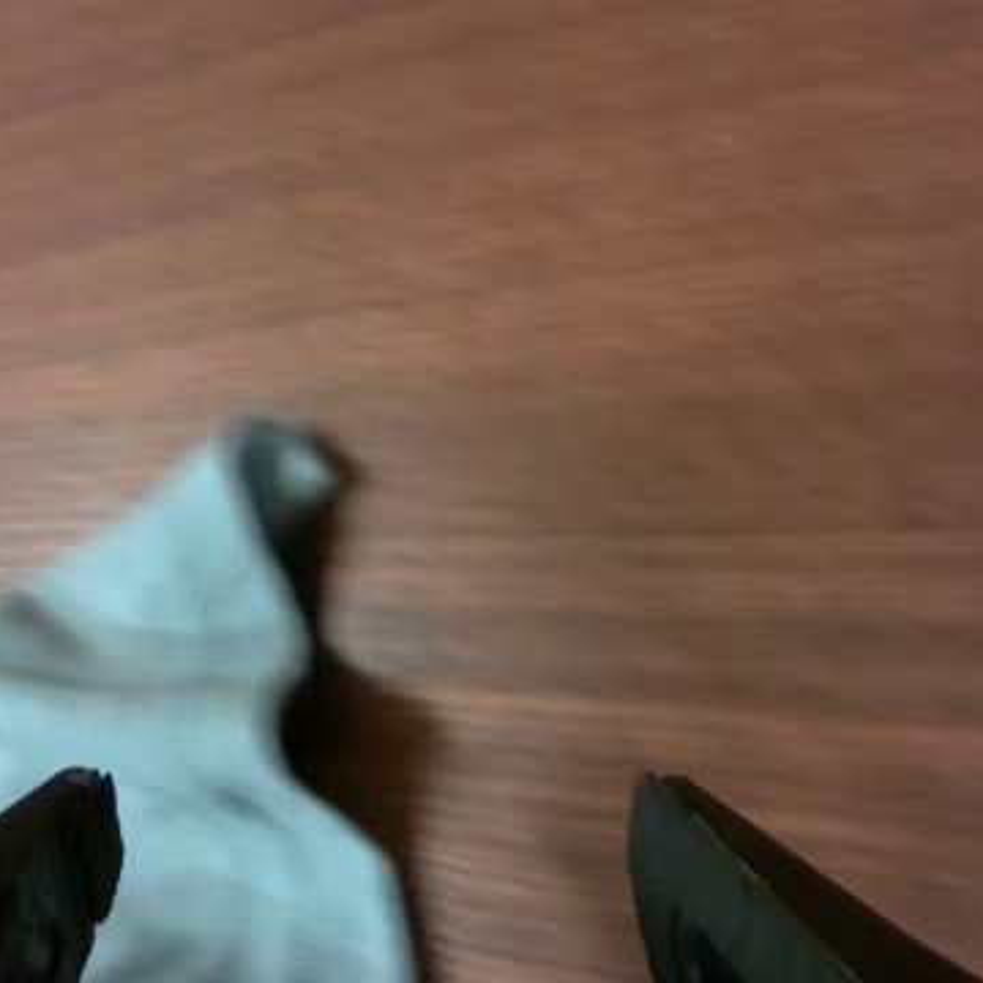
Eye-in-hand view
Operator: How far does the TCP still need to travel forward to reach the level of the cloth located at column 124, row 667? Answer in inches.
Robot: 2.6 inches
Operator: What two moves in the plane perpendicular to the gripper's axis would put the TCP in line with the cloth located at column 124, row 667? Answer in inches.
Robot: 1.9 inches to the left, then 1.2 inches down
